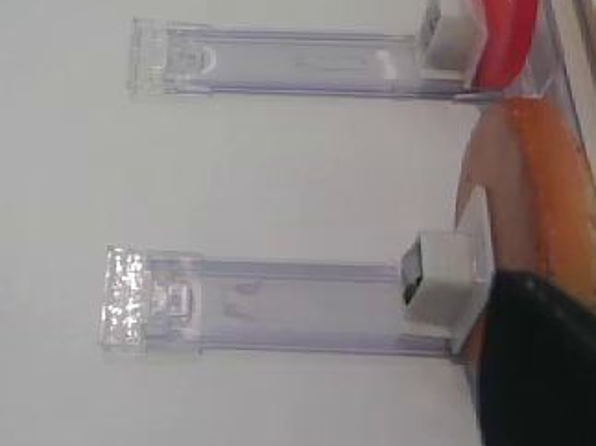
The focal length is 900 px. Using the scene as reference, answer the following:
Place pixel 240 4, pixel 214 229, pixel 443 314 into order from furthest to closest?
pixel 240 4 → pixel 214 229 → pixel 443 314

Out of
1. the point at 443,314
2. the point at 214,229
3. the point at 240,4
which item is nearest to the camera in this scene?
the point at 443,314

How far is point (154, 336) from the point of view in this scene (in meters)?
0.313

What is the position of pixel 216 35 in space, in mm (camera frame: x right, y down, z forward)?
(-34, -78, 372)

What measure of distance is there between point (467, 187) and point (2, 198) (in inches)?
6.64

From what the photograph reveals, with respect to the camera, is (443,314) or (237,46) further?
(237,46)

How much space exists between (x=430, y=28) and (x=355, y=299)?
10.5 cm

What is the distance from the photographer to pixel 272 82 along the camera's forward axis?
0.362 metres

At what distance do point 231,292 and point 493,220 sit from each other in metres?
0.097

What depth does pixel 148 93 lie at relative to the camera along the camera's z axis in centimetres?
35.7

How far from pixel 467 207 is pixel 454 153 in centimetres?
5.8

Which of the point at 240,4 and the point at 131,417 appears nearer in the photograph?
the point at 131,417

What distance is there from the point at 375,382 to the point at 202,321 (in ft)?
0.199

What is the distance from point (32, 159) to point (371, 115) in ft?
0.438

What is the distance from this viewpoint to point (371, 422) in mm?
303

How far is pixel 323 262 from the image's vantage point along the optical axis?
0.327m

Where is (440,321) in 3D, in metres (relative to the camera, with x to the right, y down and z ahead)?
(0.044, 0.030, 0.295)

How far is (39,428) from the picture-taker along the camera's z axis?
0.298 metres

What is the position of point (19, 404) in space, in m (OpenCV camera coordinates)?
(-0.092, 0.059, 0.302)

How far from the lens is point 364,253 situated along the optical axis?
32.9 centimetres

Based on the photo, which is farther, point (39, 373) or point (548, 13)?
point (548, 13)

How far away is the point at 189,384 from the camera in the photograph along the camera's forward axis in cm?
30.7

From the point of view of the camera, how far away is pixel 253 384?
12.12 inches
